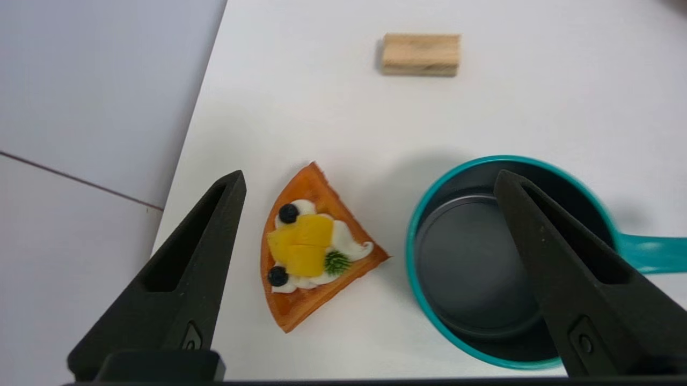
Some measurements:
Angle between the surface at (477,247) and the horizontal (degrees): 3
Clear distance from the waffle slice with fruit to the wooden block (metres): 0.103
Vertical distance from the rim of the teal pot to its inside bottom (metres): 0.060
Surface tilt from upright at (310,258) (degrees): 64
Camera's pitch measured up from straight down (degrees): 17
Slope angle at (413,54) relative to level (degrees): 4
